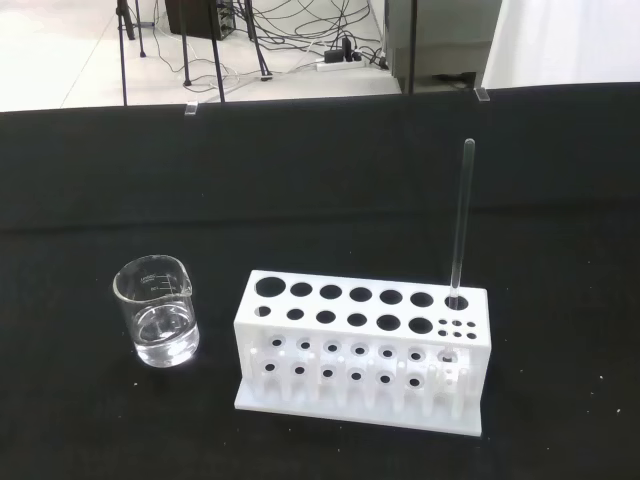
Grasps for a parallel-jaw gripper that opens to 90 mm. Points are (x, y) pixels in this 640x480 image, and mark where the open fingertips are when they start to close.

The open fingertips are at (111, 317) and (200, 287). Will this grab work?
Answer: Yes

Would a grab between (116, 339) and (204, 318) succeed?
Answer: No

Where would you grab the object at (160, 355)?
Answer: [[108, 311], [200, 283]]

